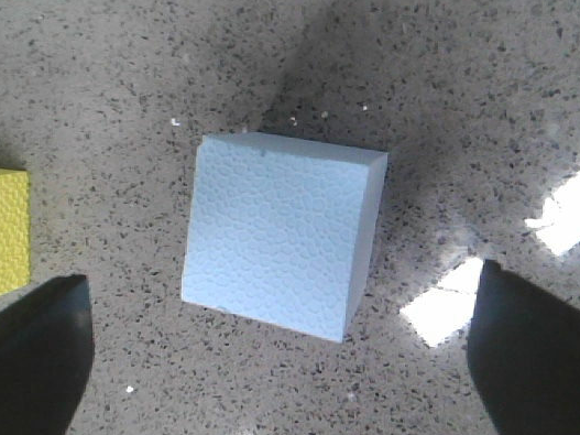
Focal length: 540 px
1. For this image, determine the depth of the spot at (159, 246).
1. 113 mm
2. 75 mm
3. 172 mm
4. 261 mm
4
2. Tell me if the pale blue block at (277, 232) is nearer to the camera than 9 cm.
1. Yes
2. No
2
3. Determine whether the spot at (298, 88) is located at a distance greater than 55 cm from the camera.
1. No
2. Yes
1
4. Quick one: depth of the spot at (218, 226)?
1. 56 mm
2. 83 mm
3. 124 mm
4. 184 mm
4
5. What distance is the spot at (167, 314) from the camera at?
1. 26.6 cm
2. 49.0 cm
1
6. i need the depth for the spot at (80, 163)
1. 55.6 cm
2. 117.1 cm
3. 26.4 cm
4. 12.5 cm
3
